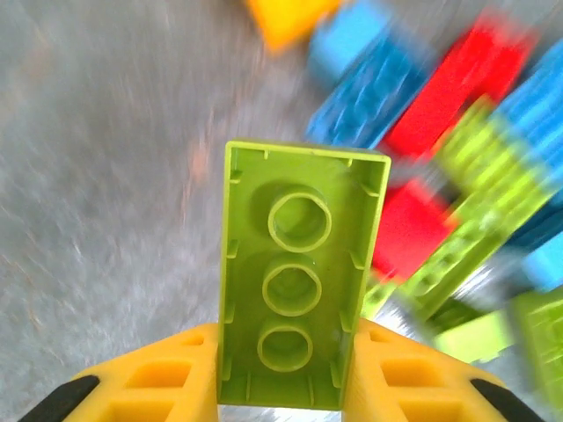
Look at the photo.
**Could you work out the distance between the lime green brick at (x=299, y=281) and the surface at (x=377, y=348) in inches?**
0.9 inches

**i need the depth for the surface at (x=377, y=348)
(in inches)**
2.9 inches

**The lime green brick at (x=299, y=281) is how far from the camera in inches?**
3.2 inches

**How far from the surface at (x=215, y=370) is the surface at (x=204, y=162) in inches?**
5.4 inches

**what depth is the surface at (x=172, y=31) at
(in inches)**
7.3 inches

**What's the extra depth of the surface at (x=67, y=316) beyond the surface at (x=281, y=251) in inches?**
4.3 inches

